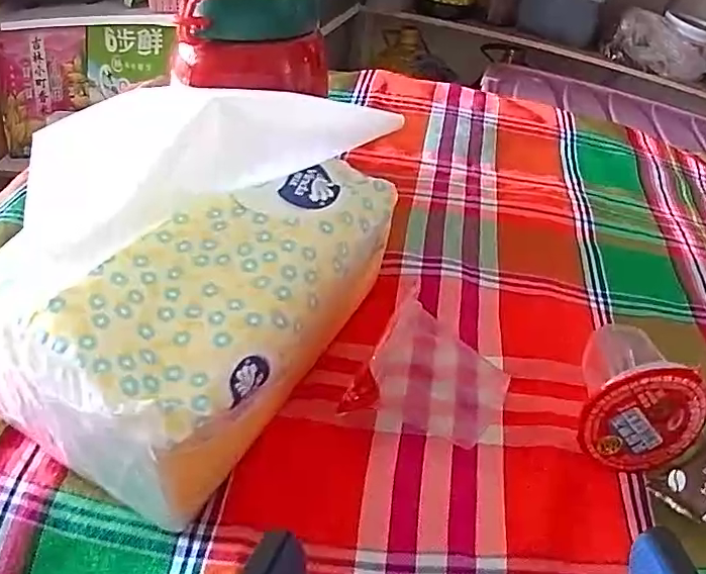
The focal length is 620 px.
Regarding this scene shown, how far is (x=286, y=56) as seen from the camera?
263mm

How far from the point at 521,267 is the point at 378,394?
0.103 metres

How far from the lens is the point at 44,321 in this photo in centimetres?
14.8

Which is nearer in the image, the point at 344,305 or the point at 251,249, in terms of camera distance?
the point at 251,249

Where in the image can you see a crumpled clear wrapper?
[438,374]

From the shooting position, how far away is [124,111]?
18.9cm

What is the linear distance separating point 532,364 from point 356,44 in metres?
1.156

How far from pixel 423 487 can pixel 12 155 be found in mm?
1371

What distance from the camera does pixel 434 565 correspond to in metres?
0.159

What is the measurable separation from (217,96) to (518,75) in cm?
103.0

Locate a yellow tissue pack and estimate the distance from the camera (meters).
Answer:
(191, 328), 0.164 meters

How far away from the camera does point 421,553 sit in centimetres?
16.2

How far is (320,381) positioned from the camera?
0.213 meters

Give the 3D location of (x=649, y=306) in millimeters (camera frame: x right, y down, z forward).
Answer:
(134, 7, 260)

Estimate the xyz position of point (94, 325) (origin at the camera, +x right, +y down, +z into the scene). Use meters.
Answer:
(-0.067, 0.008, 0.151)

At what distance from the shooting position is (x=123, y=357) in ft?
0.491

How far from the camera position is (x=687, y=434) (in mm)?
179

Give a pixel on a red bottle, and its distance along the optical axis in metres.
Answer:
(246, 5), 0.242 metres

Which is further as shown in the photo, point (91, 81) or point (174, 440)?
point (91, 81)

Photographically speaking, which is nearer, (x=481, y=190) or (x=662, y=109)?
(x=481, y=190)
